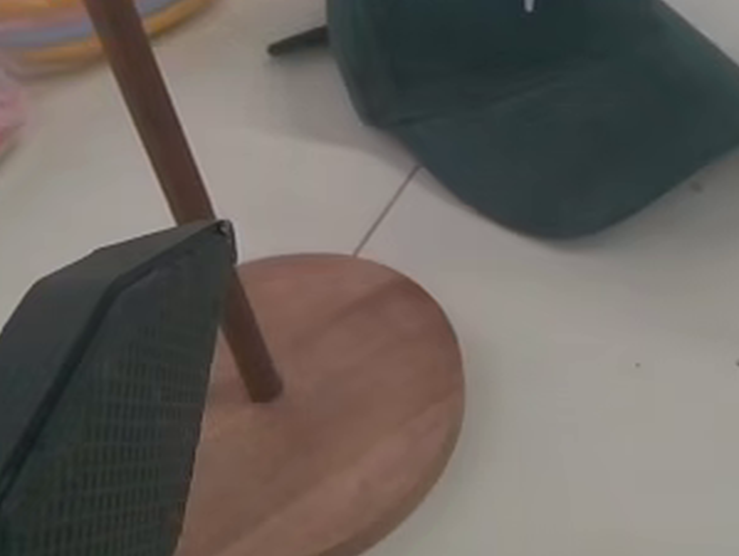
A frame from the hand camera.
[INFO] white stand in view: no
[INFO] the spot at (567, 132) range from camera (metres): 0.417
[INFO] measured depth of the whole stand @ (127, 38) (metres): 0.256
[INFO] the spot at (685, 423) camera range (metres): 0.324
